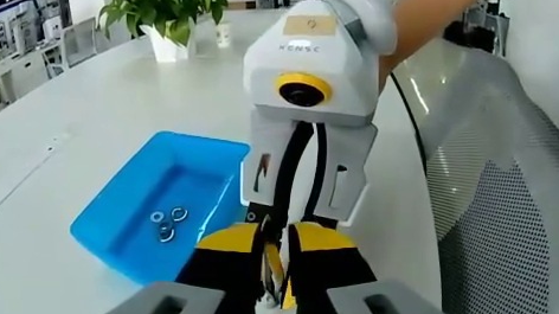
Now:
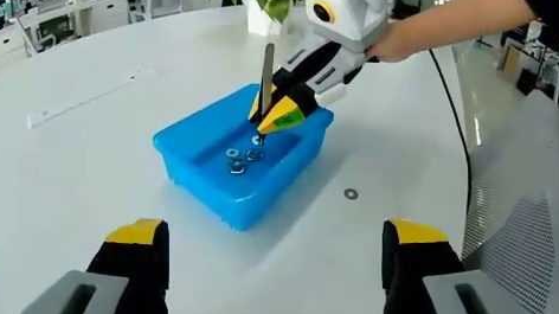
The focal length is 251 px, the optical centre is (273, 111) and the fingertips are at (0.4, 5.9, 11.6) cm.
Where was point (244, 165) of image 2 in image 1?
[172, 228]
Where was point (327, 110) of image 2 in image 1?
[244, 144]
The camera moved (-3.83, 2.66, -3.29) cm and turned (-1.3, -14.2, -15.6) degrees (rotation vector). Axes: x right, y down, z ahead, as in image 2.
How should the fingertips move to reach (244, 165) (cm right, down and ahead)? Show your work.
Match in image 1: (172, 228)
Lens distortion: too large to triangulate
Depth ≈ 26.7 cm
Right of the camera ≈ -3.2 cm
Down from the camera ≈ 5.9 cm
Offset = (right, down, depth) - fingertips = (-3.2, 5.9, 26.7) - (0.4, 5.9, 11.6) = (-3.6, 0.0, 15.1) cm
Between the fingers? no
